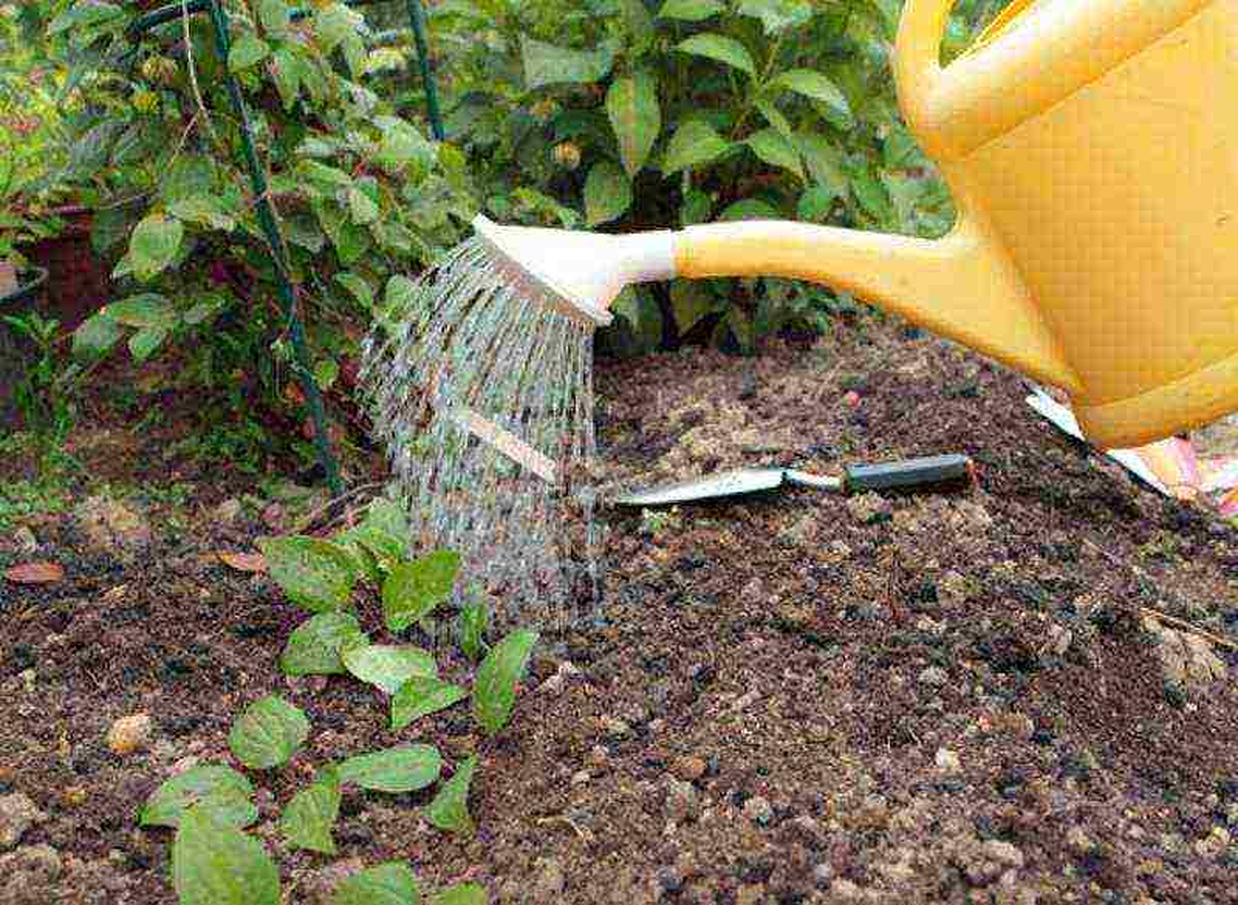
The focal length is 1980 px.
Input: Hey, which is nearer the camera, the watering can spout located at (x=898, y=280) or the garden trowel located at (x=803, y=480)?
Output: The watering can spout
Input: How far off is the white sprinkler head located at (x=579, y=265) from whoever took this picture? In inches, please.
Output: 50.3 in
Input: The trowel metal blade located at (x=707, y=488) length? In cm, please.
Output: 12.9 cm
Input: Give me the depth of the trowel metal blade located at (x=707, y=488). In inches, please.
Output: 59.4 in
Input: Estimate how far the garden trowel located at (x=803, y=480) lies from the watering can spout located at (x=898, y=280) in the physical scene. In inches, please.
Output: 9.7 in
